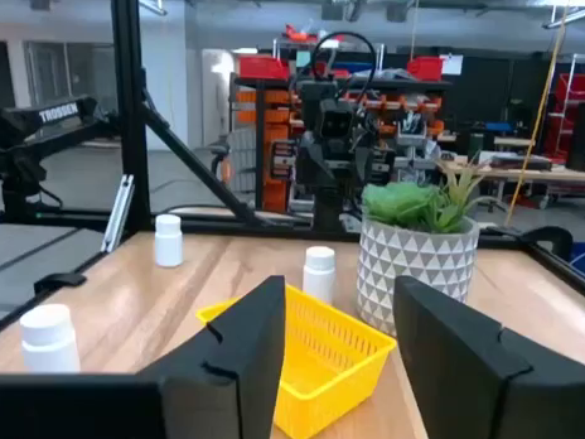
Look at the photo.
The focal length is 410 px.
### Between pixel (404, 154) and pixel (281, 116), which is at greater depth?
Pixel (281, 116).

### Between pixel (415, 241) and pixel (443, 398), which is at greater depth?
Pixel (415, 241).

### Between pixel (10, 66) and pixel (291, 326), which is at greater depth?
Pixel (10, 66).

### What's the camera depth reading for pixel (222, 261)? Roughly is fine.
0.65 m.

